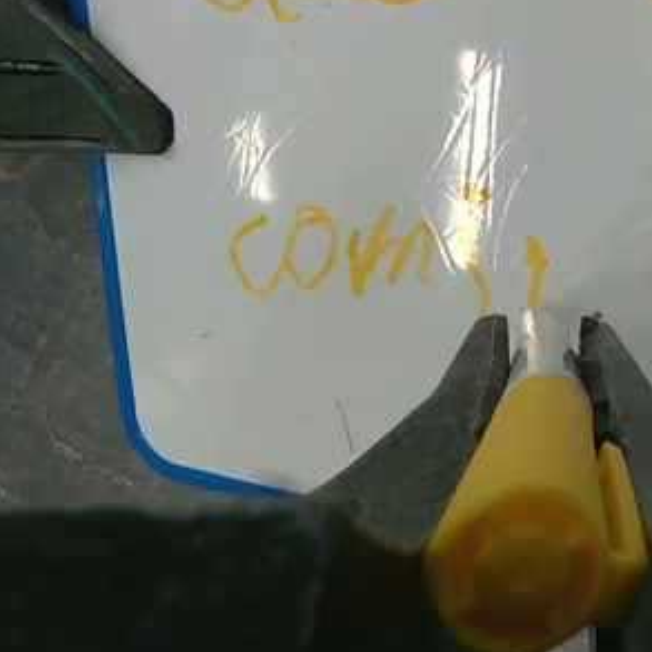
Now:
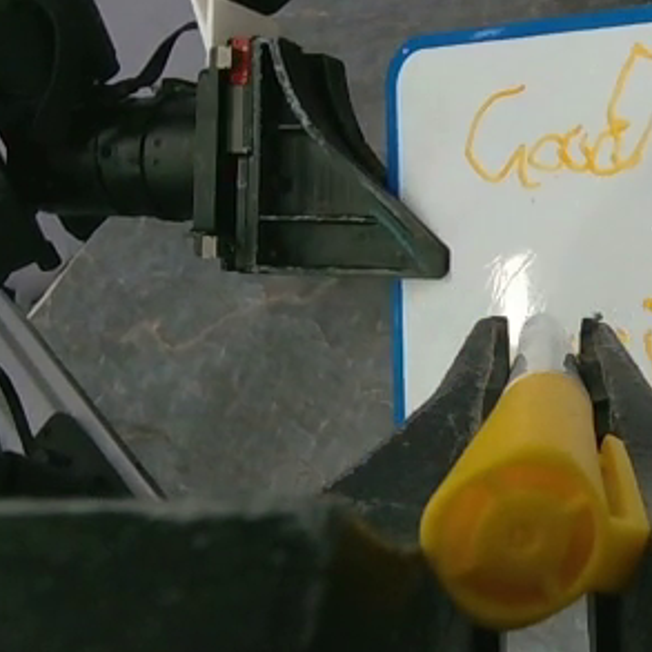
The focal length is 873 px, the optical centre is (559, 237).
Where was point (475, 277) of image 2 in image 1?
[211, 152]
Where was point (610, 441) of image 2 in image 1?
on the gripper
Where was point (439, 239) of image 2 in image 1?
[155, 96]
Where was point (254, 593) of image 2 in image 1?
on the gripper
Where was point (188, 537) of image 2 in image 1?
on the gripper
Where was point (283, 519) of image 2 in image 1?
on the gripper
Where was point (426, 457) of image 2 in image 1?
on the gripper
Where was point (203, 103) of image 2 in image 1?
out of view
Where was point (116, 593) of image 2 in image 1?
on the gripper
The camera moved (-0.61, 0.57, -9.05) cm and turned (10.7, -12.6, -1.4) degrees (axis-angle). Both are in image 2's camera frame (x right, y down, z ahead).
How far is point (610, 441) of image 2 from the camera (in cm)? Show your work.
Same point in image 1: it moves with the camera, so can't triangulate
Depth ≈ 9.3 cm
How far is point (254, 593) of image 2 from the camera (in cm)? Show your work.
Same point in image 1: it moves with the camera, so can't triangulate
Depth ≈ 3.3 cm
